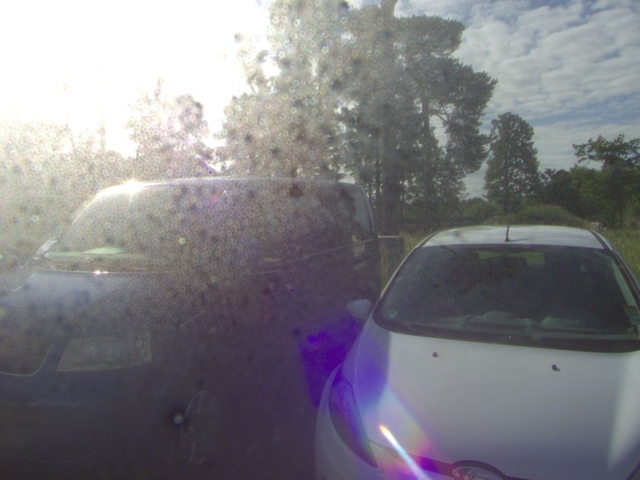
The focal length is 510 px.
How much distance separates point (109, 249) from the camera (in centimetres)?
352

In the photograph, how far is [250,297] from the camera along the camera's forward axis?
352 centimetres

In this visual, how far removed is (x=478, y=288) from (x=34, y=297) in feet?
10.6

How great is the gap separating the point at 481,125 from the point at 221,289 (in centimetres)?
4660

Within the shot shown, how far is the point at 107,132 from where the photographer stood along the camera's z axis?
107 ft

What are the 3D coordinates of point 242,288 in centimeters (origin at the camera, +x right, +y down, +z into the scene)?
(-54, 32, 346)

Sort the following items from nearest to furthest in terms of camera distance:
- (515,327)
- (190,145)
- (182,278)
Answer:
1. (182,278)
2. (515,327)
3. (190,145)

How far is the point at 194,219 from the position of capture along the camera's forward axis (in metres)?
4.88

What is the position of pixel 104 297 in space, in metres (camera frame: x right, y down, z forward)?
(-1.24, 0.32, 2.79)

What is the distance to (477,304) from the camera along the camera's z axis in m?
4.14

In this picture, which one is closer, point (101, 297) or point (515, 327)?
point (101, 297)

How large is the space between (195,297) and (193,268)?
0.66ft

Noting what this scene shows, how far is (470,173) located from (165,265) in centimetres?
4676

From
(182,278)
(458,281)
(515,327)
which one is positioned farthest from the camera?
(458,281)

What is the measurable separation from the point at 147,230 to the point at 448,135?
45.8 metres

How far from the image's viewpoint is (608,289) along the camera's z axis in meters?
3.93

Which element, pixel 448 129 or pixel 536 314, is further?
pixel 448 129

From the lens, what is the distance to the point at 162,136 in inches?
2381

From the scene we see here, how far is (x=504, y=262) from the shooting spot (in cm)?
336

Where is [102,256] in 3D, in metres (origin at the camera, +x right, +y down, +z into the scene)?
(-1.46, 0.11, 3.26)

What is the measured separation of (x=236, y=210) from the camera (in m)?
3.70

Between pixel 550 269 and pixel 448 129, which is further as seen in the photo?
pixel 448 129

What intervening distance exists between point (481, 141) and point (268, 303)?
44.6 m
